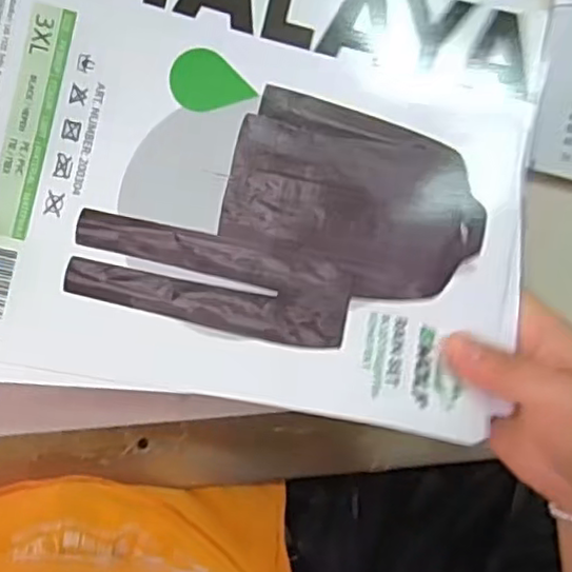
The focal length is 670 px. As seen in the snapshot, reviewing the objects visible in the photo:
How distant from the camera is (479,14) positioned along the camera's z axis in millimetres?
341

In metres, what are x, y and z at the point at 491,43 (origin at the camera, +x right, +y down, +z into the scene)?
(0.095, -0.118, 0.344)

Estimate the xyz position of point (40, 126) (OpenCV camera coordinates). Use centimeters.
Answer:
(-11.0, -7.1, 28.4)

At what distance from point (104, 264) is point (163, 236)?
1.19 inches

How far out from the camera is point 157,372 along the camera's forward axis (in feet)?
1.003

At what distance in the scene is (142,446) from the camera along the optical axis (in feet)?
1.513

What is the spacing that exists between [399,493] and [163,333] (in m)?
0.724

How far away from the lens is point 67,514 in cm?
38.7

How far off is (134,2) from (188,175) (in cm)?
8.2

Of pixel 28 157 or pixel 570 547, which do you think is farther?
pixel 570 547

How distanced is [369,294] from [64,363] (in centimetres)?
14.5

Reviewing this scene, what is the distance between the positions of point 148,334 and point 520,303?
176 millimetres

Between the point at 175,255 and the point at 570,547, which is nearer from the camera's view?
the point at 175,255

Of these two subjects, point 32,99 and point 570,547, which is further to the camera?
point 570,547

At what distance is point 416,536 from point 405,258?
73.2cm

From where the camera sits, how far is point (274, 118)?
31.8cm

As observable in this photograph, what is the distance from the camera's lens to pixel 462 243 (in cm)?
33.8

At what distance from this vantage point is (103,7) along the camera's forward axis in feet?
0.933

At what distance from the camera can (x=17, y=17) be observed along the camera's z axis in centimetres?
26.9

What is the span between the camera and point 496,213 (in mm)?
342

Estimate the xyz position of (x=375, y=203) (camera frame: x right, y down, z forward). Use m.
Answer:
(0.039, -0.040, 0.331)
